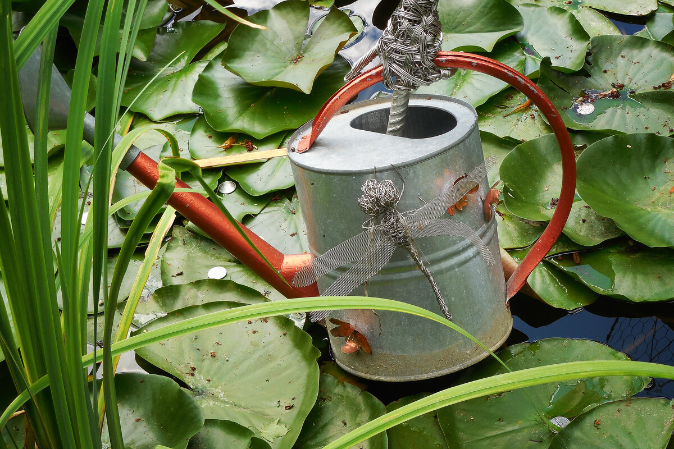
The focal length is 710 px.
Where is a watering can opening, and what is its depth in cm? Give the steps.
Location: (413, 121)
Edges: (351, 121), (456, 122)
Span in pixels = sqrt((456 - 351)**2 + (122 - 121)**2) = 105 px
True span ~ 12.2 cm
Distance = focal length * true span / span in pixels = 710 * 12.2 / 105 = 82.5 cm
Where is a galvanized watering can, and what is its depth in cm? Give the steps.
Location: (340, 218)
Edges: (21, 80), (530, 270)
Span in pixels = sqrt((530 - 21)**2 + (270 - 80)**2) = 543 px
True span ~ 57.8 cm
Distance = focal length * true span / span in pixels = 710 * 57.8 / 543 = 75.6 cm
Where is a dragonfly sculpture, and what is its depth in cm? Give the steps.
Location: (394, 237)
Edges: (296, 285), (495, 162)
Span in pixels = sqrt((495 - 296)**2 + (285 - 162)**2) = 234 px
True span ~ 23.4 cm
Distance = focal length * true span / span in pixels = 710 * 23.4 / 234 = 71.0 cm
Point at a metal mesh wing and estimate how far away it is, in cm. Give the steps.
Location: (452, 193)
Edges: (408, 222), (496, 159)
Span in pixels = sqrt((496 - 408)**2 + (222 - 159)**2) = 108 px
True span ~ 10.8 cm
Distance = focal length * true span / span in pixels = 710 * 10.8 / 108 = 71.0 cm
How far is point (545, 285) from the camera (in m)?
0.891
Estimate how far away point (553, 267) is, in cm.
91.3
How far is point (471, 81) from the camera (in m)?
1.160
